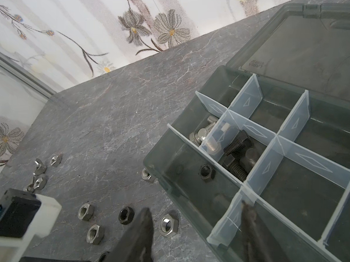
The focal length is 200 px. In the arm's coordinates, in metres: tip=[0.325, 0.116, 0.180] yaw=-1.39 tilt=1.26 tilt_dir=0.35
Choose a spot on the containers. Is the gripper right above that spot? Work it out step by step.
Containers: pixel (181, 180)
Where the gripper would land: (269, 261)
Gap right in the image ≈ -0.106 m
Gap up in the image ≈ 0.101 m
Image right, in the arm's axes = (cos(yaw), sin(yaw)) = (cos(-1.39), sin(-1.39)) = (0.180, -0.984)
Image up, in the arm's axes = (-sin(yaw), cos(yaw)) = (0.984, 0.180)
Move = gap right × image right + gap up × image up = -0.106 × (0.180, -0.984) + 0.101 × (0.984, 0.180) = (0.080, 0.122) m
Goal = tip + move = (0.325, 0.116) + (0.080, 0.122) = (0.405, 0.238) m
Distance to move = √(0.080² + 0.122²) = 0.146 m
Lined up (within 0.02 m)? 0.146 ≥ 0.02, so no
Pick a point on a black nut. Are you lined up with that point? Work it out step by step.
Black nut: pixel (206, 173)
Where the gripper would land: (269, 261)
Gap right in the image ≈ -0.060 m
Gap up in the image ≈ 0.098 m
Image right, in the arm's axes = (cos(yaw), sin(yaw)) = (cos(-1.39), sin(-1.39)) = (0.180, -0.984)
Image up, in the arm's axes = (-sin(yaw), cos(yaw)) = (0.984, 0.180)
Move = gap right × image right + gap up × image up = -0.060 × (0.180, -0.984) + 0.098 × (0.984, 0.180) = (0.086, 0.077) m
Goal = tip + move = (0.325, 0.116) + (0.086, 0.077) = (0.411, 0.193) m
Distance to move = √(0.086² + 0.077²) = 0.115 m
Lined up (within 0.02 m)? 0.115 ≥ 0.02, so no
